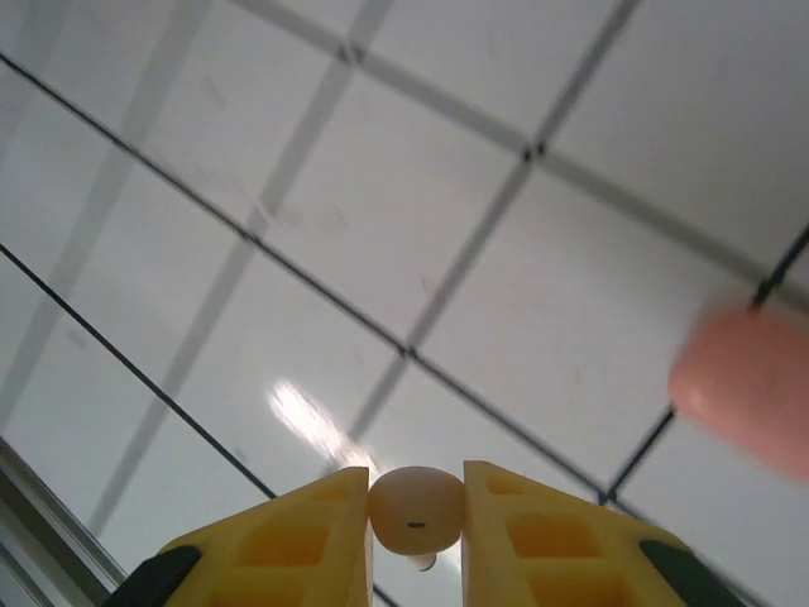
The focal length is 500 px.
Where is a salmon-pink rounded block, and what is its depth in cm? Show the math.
Position in the image: (746, 380)
Edge pixels: (738, 309), (738, 448)
Span in pixels = 448 − 309 = 139 px
Actual span ≈ 4.7 cm
Depth = focal length × actual span / span in pixels = 500 × 4.7 / 139 = 16.9 cm
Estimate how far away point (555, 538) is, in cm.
7.0
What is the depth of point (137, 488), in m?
0.28
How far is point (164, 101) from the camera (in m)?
0.27
